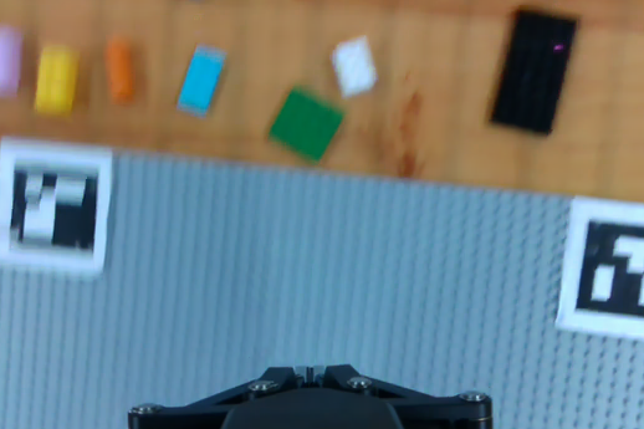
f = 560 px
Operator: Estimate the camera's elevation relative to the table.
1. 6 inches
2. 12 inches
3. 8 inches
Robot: 2
